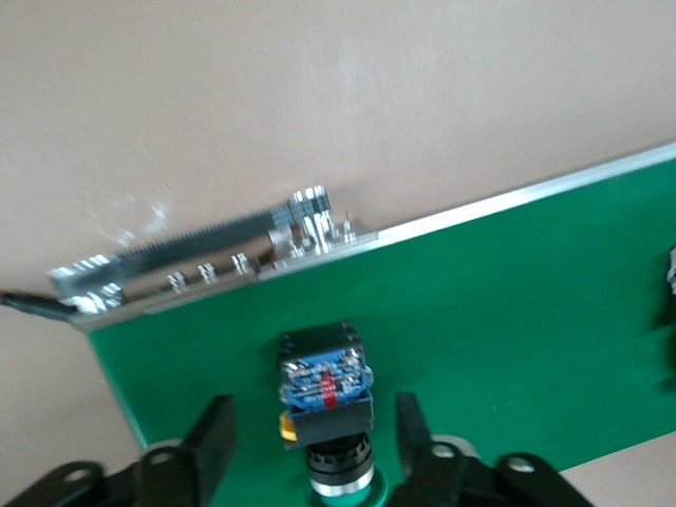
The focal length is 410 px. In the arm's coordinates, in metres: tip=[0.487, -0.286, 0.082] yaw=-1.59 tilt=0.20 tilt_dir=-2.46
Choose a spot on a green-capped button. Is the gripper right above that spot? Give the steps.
Green-capped button: pixel (324, 393)
Going straight down, the gripper lands at: (315, 412)
Gap right in the picture ≈ 0.004 m
Gap up in the picture ≈ 0.007 m
Picture right, in the arm's axes = (cos(yaw), sin(yaw)) = (cos(-1.59), sin(-1.59)) = (-0.019, -1.000)
Picture up, in the arm's axes = (-sin(yaw), cos(yaw)) = (1.000, -0.019)
Move = gap right × picture right + gap up × picture up = 0.004 × (-0.019, -1.000) + 0.007 × (1.000, -0.019) = (0.007, -0.004) m
New position = tip + move = (0.487, -0.286) + (0.007, -0.004) = (0.494, -0.290) m
Distance to move = √(0.007² + (-0.004)²) = 0.008 m
Lined up (within 0.02 m)? 0.008 < 0.02, so yes
